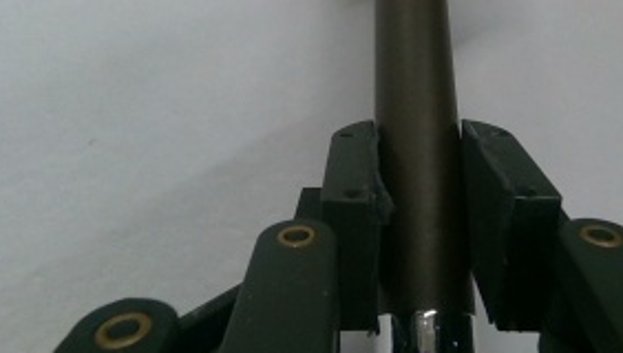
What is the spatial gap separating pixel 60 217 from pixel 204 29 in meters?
0.068

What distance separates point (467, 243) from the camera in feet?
0.290

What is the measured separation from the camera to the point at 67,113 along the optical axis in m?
0.136

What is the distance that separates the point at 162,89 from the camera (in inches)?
5.60

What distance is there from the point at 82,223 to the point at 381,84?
3.17 inches

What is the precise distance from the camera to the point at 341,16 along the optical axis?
16.1 centimetres

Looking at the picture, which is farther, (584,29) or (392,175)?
(584,29)

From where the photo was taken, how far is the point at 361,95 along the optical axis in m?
0.149

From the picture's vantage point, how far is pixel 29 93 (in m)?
0.137

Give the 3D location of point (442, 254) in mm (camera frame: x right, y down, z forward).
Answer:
(24, 14, 86)

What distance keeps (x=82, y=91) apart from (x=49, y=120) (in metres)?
0.011

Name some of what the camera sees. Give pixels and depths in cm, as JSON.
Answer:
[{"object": "handle", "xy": [416, 166], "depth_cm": 9.3}]

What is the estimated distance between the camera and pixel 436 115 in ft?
0.312

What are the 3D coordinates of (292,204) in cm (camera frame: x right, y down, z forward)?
(-0.5, 0.7, 13.3)

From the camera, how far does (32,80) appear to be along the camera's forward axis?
0.139 meters

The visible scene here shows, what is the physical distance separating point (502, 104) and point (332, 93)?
0.058 meters
